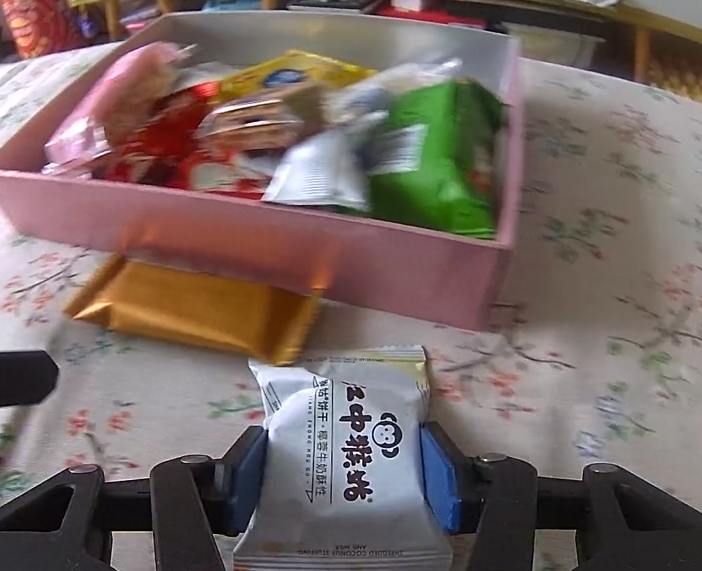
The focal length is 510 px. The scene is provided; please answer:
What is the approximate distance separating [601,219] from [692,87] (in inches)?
42.35

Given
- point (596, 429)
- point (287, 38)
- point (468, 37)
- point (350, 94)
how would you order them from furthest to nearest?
point (287, 38)
point (468, 37)
point (350, 94)
point (596, 429)

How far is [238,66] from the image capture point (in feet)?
1.116

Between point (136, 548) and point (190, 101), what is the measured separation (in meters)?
0.195

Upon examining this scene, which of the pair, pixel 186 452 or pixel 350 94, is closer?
pixel 186 452

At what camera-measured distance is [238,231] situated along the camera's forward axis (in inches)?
7.32

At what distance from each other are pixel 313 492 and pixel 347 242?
0.287 ft

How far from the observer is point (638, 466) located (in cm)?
15.1

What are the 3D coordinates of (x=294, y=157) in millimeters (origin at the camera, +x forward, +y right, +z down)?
(188, -21, -48)

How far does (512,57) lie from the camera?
273 mm

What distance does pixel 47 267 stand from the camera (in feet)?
0.727

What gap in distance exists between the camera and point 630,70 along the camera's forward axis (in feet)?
3.248

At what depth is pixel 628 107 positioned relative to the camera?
313 mm

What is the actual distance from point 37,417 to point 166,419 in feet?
0.188

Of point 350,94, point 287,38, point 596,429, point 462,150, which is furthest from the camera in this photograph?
point 287,38

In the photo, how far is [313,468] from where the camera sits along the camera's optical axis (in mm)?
123

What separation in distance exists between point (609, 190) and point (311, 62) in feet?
0.615

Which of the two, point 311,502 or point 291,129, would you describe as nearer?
point 311,502

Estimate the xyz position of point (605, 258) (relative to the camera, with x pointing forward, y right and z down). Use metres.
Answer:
(0.216, 0.118, -0.014)

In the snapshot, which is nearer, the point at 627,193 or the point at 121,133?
the point at 121,133

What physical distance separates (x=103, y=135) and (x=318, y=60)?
0.483 ft

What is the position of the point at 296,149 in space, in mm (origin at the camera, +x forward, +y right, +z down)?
(193, -21, -53)

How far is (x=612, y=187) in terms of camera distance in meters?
0.251
